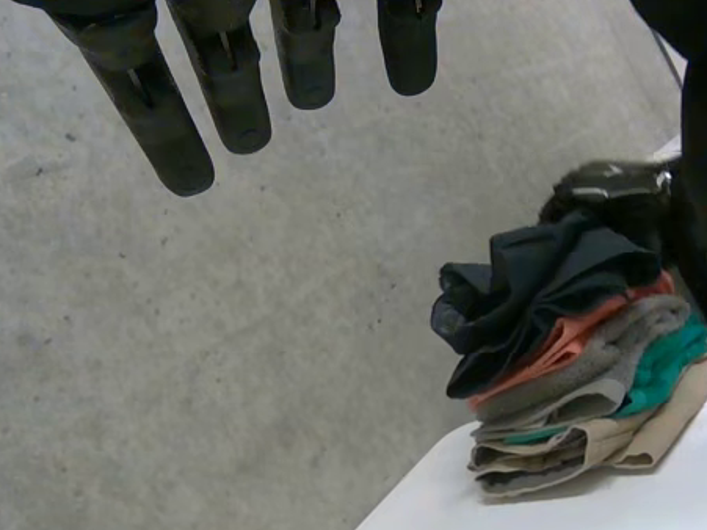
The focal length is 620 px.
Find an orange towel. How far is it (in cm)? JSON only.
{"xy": [569, 336], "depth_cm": 54.2}
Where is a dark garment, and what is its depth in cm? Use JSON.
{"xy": [551, 272], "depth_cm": 56.3}
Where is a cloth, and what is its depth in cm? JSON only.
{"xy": [667, 358], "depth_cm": 59.0}
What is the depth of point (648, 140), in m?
2.019
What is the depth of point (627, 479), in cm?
54.8
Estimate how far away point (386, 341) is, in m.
0.960
